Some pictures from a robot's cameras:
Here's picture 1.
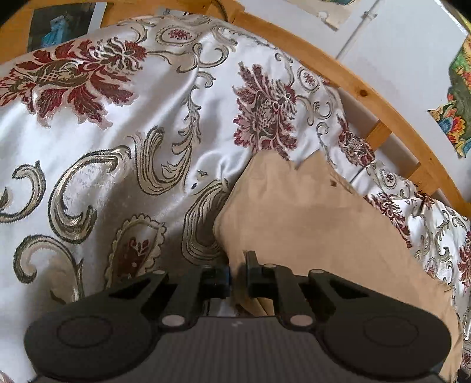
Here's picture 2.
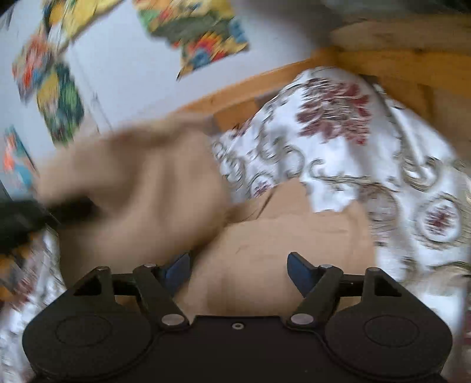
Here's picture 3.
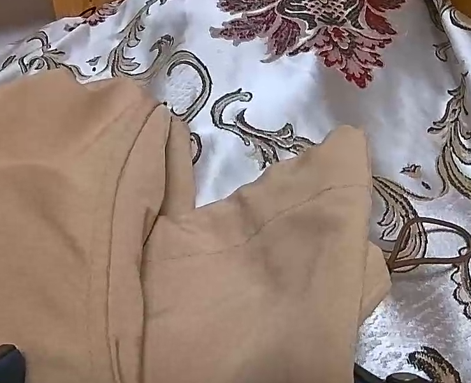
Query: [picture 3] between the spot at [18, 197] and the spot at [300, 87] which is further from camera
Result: The spot at [300, 87].
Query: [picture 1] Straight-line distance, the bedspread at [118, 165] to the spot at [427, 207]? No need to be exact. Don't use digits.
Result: Sixty-seven centimetres.
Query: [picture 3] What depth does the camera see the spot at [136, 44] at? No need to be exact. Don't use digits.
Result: Thirty-eight centimetres.
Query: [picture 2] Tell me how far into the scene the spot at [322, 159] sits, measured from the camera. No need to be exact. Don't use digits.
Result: Thirty-two centimetres.
